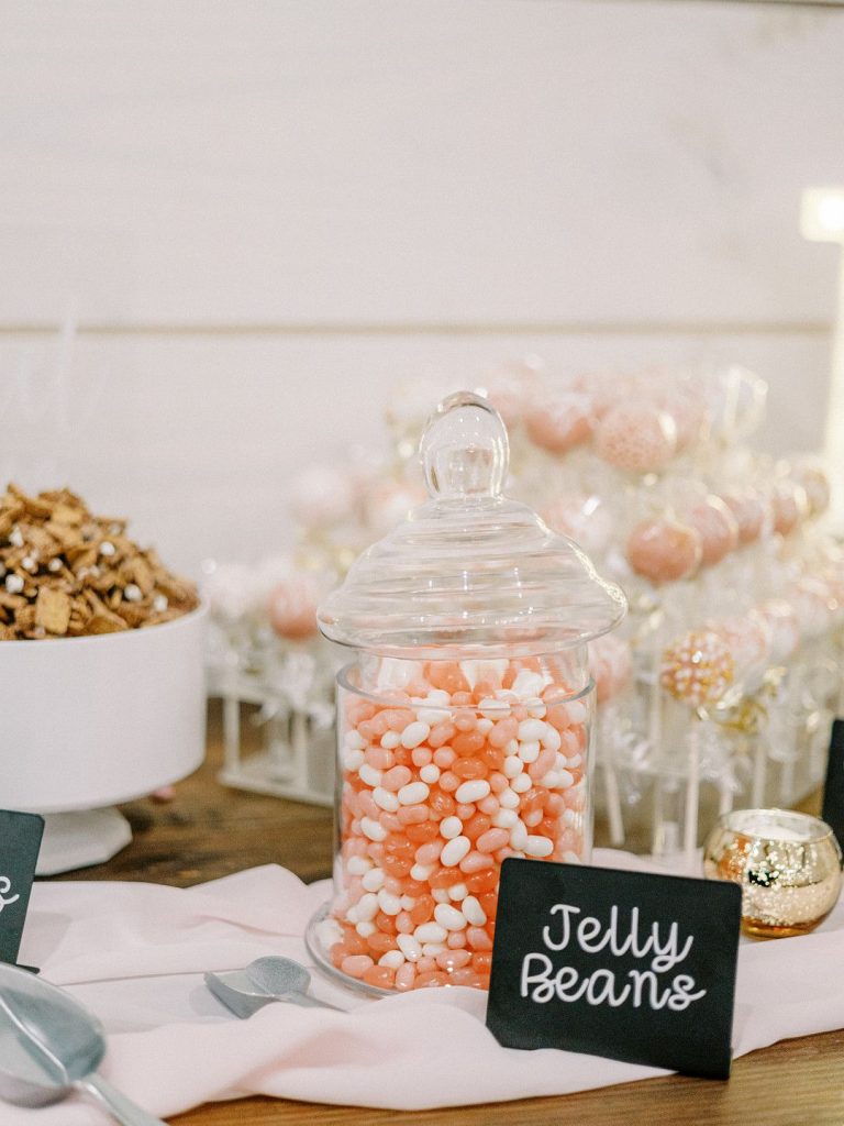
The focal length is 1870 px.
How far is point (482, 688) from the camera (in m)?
0.778
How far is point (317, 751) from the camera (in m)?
1.104
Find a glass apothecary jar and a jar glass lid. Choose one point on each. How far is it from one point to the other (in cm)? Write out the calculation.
Glass apothecary jar: pixel (456, 716), depth ≈ 76.3 cm
Jar glass lid: pixel (470, 561), depth ≈ 75.9 cm
Offset across the image ≈ 6.4 cm
Depth offset = 76.3 − 75.9 = 0.4 cm
Straight-line distance = √(offset across the image² + depth offset²) = √(6.4² + 0.4²) = 6.4 cm
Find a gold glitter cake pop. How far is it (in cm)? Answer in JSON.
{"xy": [697, 668], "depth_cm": 90.4}
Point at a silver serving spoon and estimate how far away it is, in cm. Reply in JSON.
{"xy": [264, 985], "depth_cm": 77.6}
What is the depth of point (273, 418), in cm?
128.2
